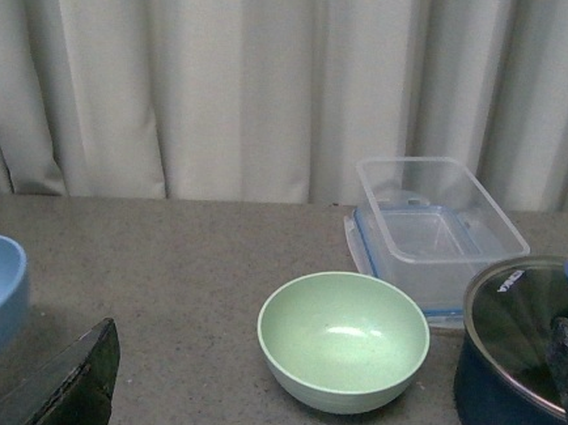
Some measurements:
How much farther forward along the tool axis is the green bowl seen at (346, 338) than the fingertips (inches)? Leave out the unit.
11.0
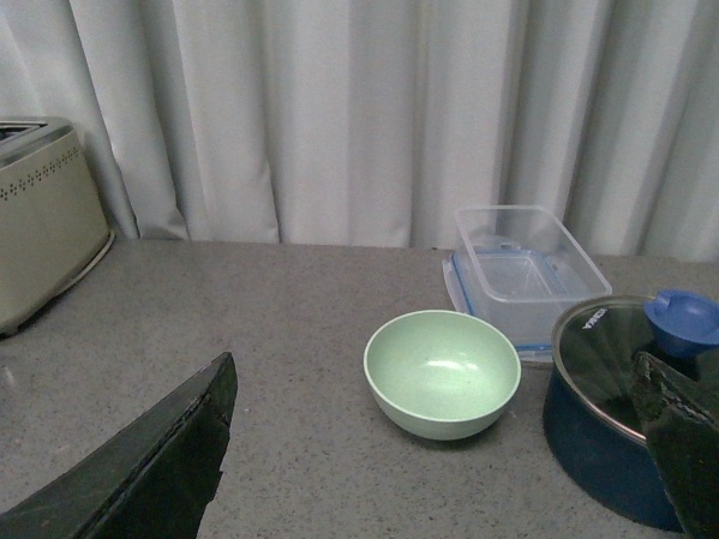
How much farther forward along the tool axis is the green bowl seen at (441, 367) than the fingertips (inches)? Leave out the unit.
11.1
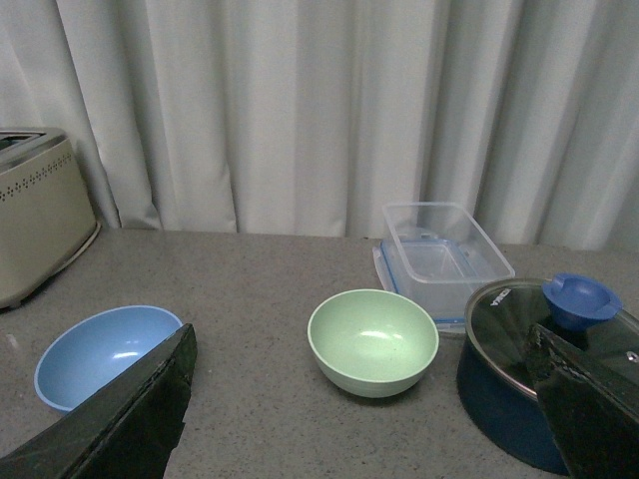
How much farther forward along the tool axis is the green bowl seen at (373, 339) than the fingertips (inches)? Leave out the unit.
10.9
